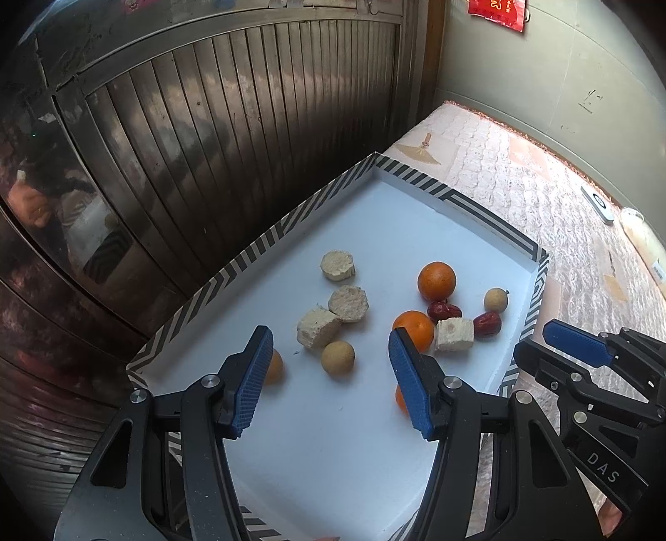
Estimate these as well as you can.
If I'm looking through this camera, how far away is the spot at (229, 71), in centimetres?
approximately 18.9 cm
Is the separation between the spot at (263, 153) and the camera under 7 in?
no
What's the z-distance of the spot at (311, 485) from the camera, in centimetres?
approximately 13.4 cm
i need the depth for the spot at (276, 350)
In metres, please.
approximately 0.190 m
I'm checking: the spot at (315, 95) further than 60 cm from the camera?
no
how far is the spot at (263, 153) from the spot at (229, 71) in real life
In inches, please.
approximately 5.0 in
